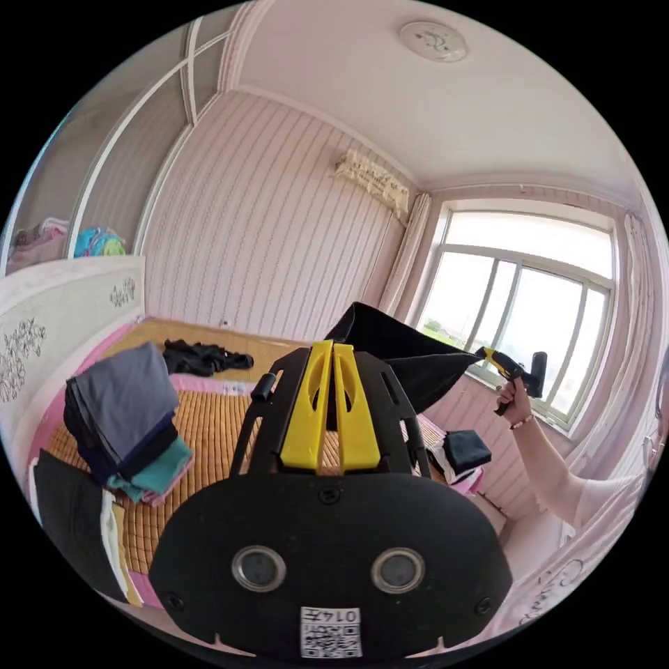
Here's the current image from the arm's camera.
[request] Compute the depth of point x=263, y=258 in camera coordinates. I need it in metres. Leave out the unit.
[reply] 1.878
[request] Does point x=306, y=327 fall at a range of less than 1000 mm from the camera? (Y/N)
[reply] N
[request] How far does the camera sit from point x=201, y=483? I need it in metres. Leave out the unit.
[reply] 0.474
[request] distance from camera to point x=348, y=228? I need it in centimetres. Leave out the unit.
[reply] 214.6
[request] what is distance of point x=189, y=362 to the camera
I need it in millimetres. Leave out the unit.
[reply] 1019
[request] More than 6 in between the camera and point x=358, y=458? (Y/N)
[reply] N
